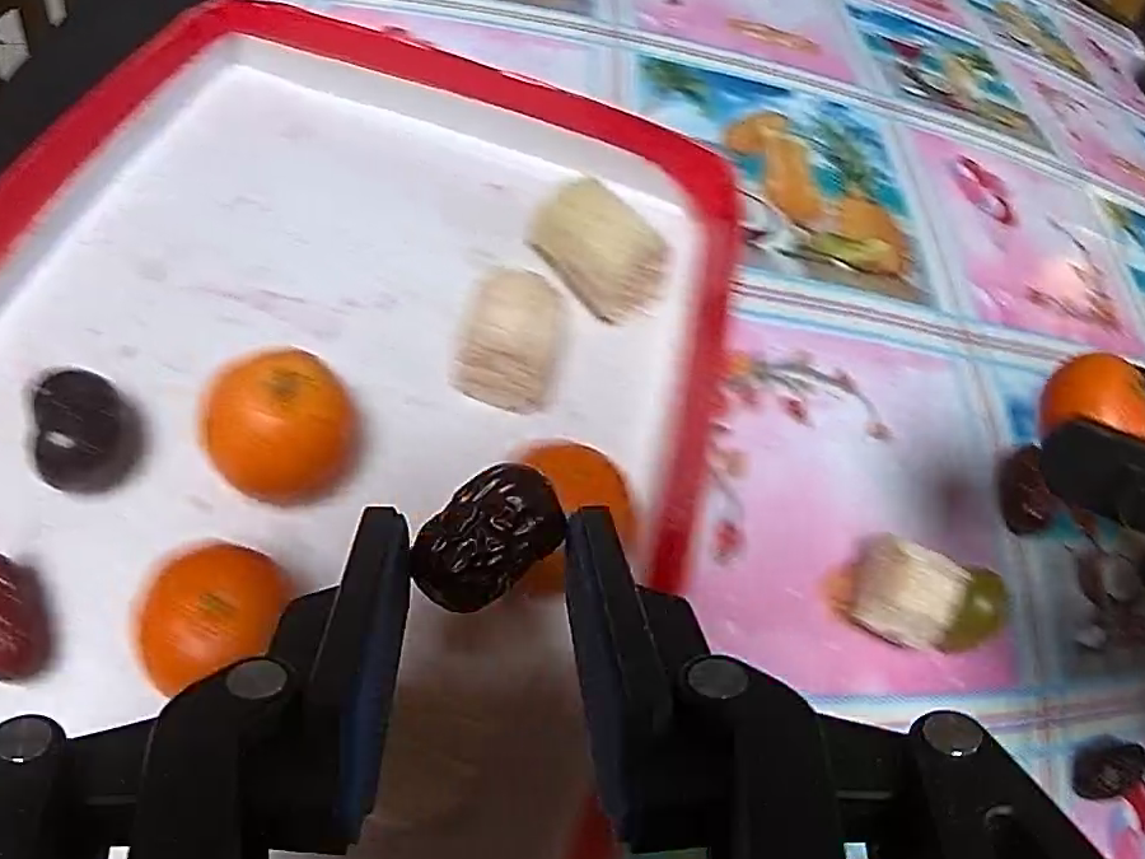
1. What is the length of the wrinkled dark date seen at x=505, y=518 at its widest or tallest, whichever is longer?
1.0 in
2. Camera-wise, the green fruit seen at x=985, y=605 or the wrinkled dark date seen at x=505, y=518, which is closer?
the wrinkled dark date
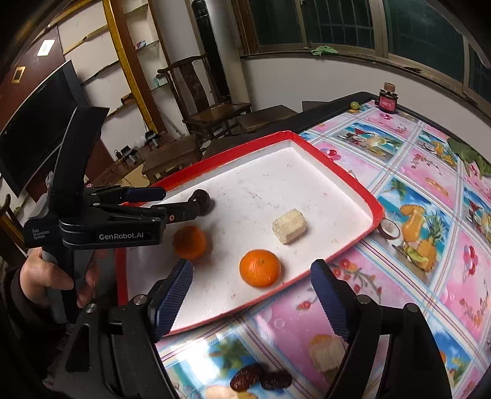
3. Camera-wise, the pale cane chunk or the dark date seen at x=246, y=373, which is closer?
the dark date
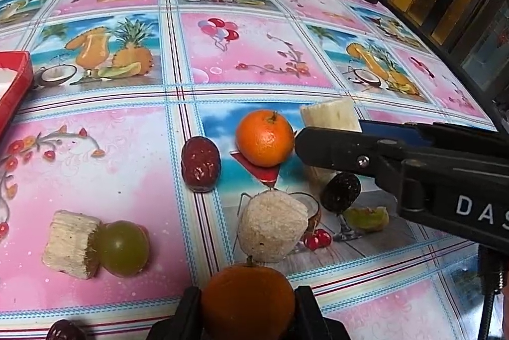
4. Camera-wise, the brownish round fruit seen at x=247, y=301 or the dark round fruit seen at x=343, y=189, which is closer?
the brownish round fruit
